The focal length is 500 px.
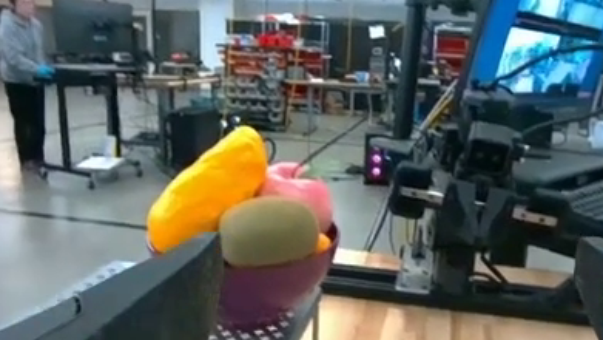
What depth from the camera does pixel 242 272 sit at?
1.128 feet

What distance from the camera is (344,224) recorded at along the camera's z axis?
3502mm

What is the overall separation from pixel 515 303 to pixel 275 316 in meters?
0.44

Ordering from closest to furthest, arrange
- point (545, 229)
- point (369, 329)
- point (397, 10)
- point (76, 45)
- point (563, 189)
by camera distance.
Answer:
point (545, 229) < point (369, 329) < point (563, 189) < point (76, 45) < point (397, 10)

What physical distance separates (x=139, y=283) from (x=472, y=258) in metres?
0.67

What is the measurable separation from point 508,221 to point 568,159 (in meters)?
0.65

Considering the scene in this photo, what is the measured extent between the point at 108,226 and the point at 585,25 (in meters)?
3.00

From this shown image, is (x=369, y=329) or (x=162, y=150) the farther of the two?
(x=162, y=150)

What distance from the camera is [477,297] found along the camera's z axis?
690mm

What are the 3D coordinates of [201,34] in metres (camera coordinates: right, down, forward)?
(-1.046, -1.433, 5.442)

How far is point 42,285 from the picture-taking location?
258.5 centimetres

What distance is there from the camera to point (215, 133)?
489.3cm

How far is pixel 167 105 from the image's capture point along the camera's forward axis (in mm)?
4676

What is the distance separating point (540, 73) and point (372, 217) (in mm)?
2671

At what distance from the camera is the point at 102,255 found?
2929 millimetres

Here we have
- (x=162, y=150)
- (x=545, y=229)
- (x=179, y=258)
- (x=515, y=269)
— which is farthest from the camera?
(x=162, y=150)

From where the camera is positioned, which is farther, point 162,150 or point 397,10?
point 397,10

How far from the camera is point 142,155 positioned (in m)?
4.93

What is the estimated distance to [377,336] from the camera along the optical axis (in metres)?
0.63

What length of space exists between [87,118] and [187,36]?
1312mm

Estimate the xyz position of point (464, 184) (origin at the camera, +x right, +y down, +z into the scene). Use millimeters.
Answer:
(174, 16, 515)

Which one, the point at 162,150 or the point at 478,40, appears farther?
the point at 162,150

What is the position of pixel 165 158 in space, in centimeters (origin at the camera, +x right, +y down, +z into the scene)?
(-120.6, -10.4, 466.1)
